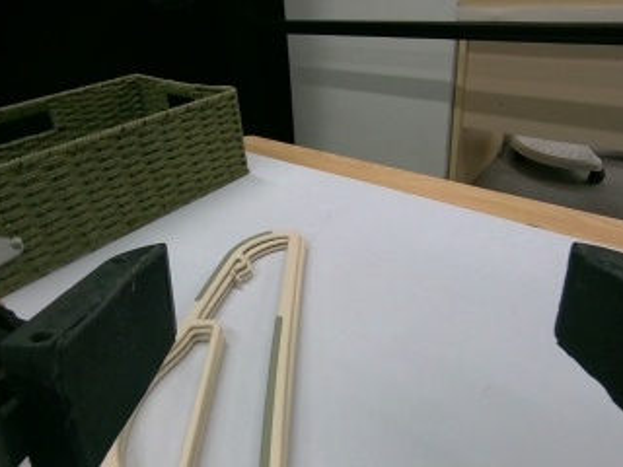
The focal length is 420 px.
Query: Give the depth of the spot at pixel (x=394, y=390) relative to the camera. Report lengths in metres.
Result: 0.286 m.
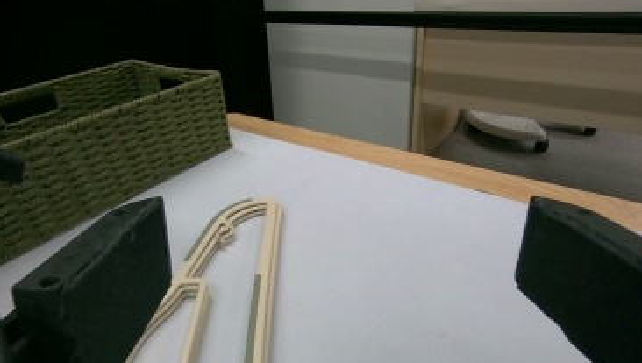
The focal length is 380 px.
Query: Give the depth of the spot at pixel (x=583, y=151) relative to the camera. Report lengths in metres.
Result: 1.754 m.
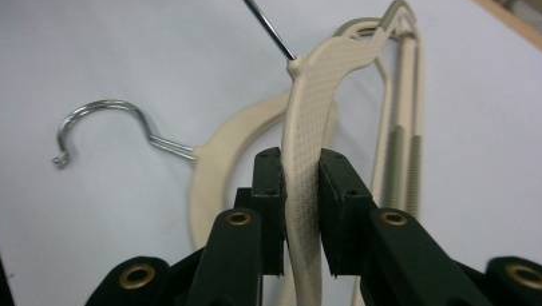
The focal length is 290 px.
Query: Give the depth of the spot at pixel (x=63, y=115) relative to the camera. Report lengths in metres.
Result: 0.176 m.
